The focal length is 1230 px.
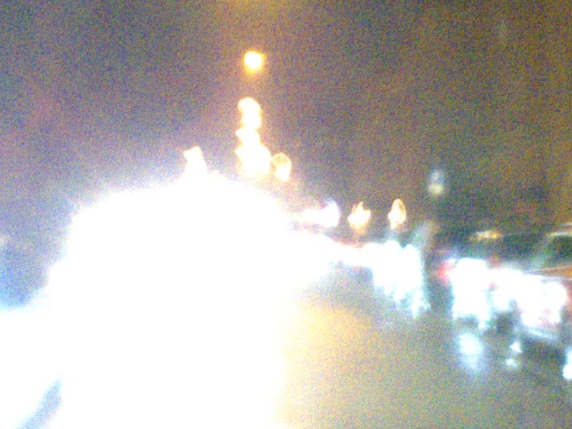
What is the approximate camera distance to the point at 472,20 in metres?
78.2

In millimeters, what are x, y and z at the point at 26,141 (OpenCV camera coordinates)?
(-10963, -2931, 52656)

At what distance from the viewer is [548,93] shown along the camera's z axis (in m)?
52.6

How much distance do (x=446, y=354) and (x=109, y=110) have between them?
37170mm

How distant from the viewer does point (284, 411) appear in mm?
10807

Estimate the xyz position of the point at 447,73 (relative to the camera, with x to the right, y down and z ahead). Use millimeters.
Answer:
(10509, -8755, 79264)

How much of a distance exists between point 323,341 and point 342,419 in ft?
24.0

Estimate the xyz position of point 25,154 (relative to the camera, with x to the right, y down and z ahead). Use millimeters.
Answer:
(-11025, -2433, 52788)

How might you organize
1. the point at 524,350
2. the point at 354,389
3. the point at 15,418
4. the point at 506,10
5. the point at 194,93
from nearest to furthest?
the point at 15,418 → the point at 354,389 → the point at 524,350 → the point at 194,93 → the point at 506,10

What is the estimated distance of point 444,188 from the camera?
38615 millimetres

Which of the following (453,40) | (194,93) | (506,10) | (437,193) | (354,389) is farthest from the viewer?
(453,40)

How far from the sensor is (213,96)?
49960 millimetres

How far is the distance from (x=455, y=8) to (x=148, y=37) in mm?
32560

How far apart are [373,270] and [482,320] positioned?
68.6 ft

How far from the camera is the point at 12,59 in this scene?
84.6 ft

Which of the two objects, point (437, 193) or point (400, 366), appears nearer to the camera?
point (400, 366)

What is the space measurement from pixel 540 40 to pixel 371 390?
141ft

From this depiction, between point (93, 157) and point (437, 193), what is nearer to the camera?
point (437, 193)

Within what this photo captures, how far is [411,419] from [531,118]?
46724 millimetres

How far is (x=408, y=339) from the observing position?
1702cm

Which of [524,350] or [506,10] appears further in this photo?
[506,10]

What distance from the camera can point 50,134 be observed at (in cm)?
5325

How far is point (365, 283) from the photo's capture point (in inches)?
1546
